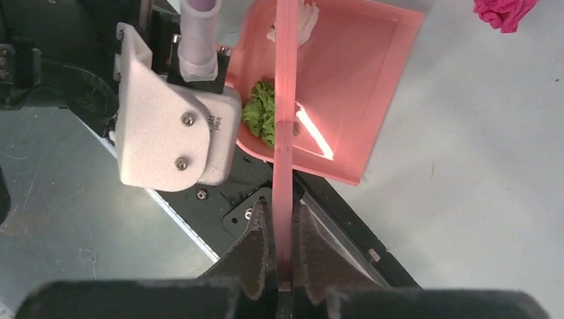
Q: please estimate depth for point (x=225, y=209)
Report lengths in mm.
A: 360 mm
Q: please estimate depth for point (x=111, y=203)
Report lengths in mm.
A: 397 mm
Q: please estimate depth for point (x=501, y=224)
Report lengths in mm.
A: 301 mm
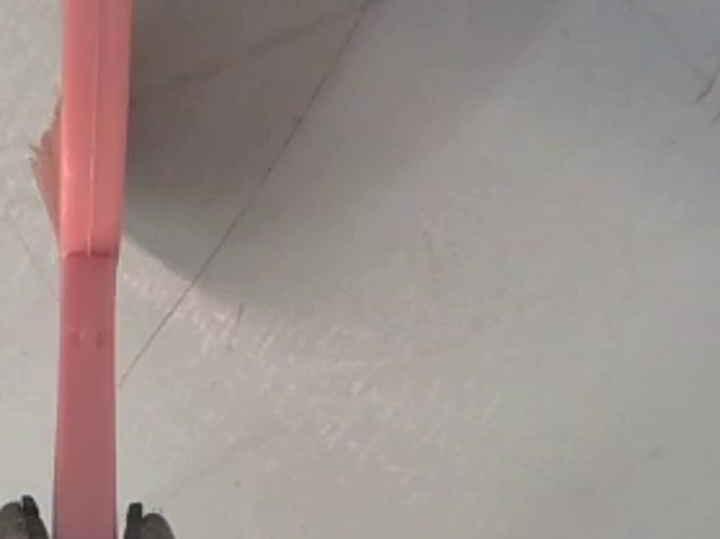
Q: please estimate depth for point (x=522, y=310)
Report lengths in mm.
A: 255 mm
Q: please estimate depth for point (x=718, y=264)
Report lengths in mm.
A: 243 mm
Q: please estimate depth for point (x=427, y=184)
Report lengths in mm.
A: 256 mm
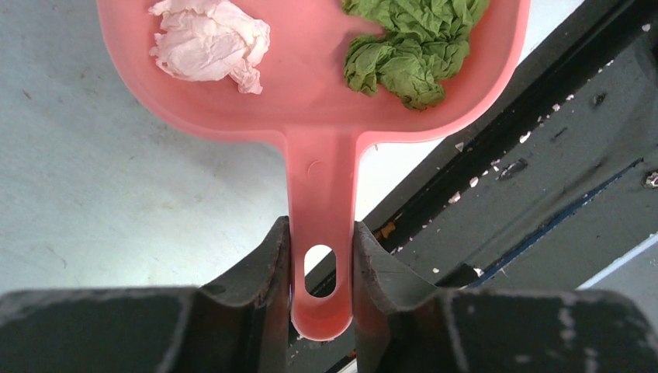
Q: please estimate depth for point (x=545, y=278)
Report lengths in mm.
A: 212 mm
Q: please estimate depth for point (x=285, y=280)
Report lengths in mm.
A: 101 mm
Q: please estimate depth for point (x=264, y=48)
Report lengths in mm.
A: 129 mm
